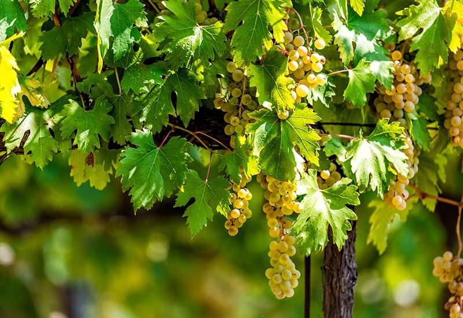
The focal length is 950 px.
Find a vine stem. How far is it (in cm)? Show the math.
Location: (434, 197)
Edge pixels: (408, 185), (462, 206)
Size in pixels = sqrt((462 - 408)**2 + (206 - 185)**2) = 58 px
True size ~ 9.8 cm
Distance = focal length * true size / size in pixels = 950 * 9.8 / 58 = 160.5 cm
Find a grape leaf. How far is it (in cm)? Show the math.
Location: (324, 213)
Edge pixels: (309, 254), (341, 178)
Size in pixels = sqrt((341 - 309)**2 + (254 - 178)**2) = 82 px
True size ~ 11.5 cm
Distance = focal length * true size / size in pixels = 950 * 11.5 / 82 = 133.2 cm
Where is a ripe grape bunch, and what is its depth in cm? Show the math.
Location: (236, 127)
Edge pixels: (231, 61), (236, 233)
Size in pixels = sqrt((236 - 231)**2 + (233 - 61)**2) = 172 px
True size ~ 24.5 cm
Distance = focal length * true size / size in pixels = 950 * 24.5 / 172 = 135.3 cm
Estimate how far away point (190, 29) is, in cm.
129.5
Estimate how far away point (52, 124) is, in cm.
134.9
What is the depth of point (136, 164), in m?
1.297
